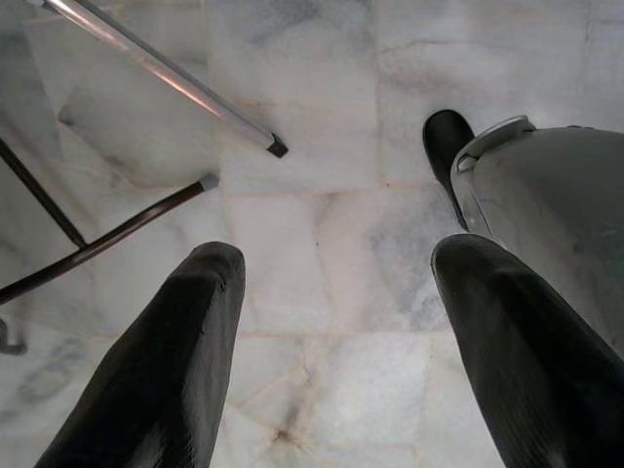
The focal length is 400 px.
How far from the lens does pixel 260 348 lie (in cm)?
75.0

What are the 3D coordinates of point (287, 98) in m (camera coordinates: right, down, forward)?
(-0.050, -0.209, 0.633)

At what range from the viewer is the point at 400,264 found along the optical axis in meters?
0.661

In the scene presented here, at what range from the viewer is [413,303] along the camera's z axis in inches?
26.52

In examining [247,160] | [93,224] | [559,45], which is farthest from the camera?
[93,224]

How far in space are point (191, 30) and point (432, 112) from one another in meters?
0.404

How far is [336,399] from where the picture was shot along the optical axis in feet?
2.451

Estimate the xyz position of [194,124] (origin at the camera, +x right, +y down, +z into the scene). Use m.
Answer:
(-0.211, -0.180, 0.674)

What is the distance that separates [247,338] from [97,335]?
346 millimetres

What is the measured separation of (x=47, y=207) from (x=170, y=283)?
0.649 meters

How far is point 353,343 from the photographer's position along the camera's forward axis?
2.339ft

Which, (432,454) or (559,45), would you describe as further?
(432,454)

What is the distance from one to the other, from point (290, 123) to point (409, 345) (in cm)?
43.0

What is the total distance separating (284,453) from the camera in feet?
2.622

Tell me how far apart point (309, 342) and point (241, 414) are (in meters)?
0.227

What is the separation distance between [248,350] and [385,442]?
1.030 ft

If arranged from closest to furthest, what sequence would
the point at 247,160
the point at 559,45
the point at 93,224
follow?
the point at 559,45
the point at 247,160
the point at 93,224

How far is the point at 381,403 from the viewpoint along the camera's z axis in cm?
73.3

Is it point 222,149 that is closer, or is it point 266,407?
point 222,149

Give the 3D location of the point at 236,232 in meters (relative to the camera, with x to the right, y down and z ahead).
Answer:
(-0.145, 0.004, 0.705)

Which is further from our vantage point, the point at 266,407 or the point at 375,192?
the point at 266,407

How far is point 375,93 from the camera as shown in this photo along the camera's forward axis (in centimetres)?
60.6

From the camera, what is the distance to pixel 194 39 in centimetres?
63.9
